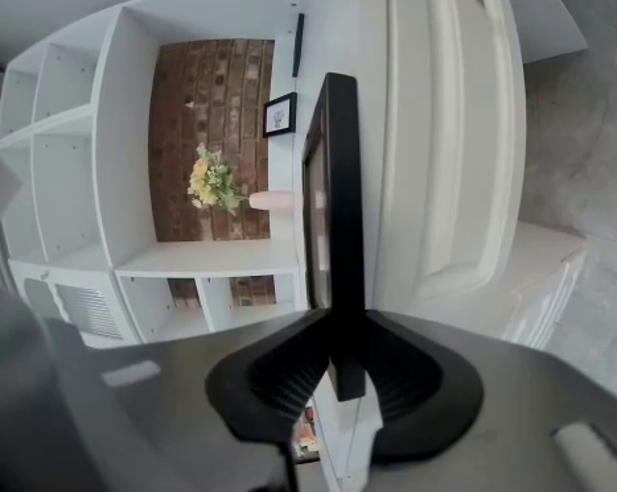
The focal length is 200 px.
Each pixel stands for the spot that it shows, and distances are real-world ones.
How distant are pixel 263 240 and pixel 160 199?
425mm

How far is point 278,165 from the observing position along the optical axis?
0.60 metres

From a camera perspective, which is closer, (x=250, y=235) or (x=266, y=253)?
(x=266, y=253)

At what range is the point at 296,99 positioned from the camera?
1.424 feet

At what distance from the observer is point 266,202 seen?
0.54 metres

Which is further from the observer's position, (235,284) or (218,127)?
(235,284)

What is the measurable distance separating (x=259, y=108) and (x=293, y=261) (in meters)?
0.54

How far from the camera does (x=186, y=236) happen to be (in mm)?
728

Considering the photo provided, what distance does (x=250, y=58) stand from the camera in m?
0.53

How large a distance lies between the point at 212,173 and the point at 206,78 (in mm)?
425

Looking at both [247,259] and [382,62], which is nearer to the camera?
[382,62]

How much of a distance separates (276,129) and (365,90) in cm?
50.9

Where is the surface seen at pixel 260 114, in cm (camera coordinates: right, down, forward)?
(-18.3, -45.2, 61.0)

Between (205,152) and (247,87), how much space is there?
35.0 cm

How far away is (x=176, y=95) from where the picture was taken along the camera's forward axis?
1.790 feet

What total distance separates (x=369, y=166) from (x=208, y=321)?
569 millimetres

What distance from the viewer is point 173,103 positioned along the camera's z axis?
0.56 m

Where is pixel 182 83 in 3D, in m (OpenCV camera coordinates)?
(-0.480, -0.547, 0.533)

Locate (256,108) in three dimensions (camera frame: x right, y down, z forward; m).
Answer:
(-0.198, -0.469, 0.602)

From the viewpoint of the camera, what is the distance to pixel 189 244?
24.97 inches

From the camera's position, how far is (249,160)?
664 millimetres
